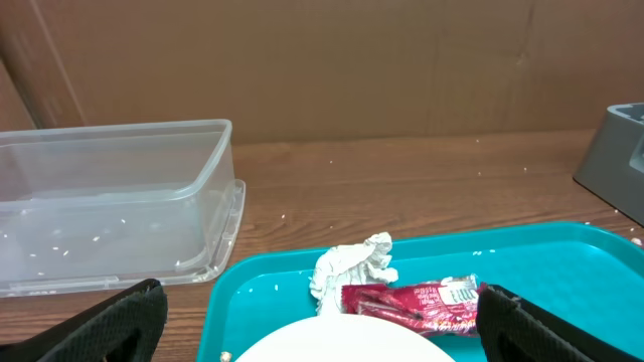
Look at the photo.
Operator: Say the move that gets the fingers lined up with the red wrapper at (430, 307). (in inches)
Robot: Right 3.6 in, down 5.7 in.
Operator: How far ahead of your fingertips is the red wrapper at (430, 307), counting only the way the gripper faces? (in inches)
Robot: 5.1 in.
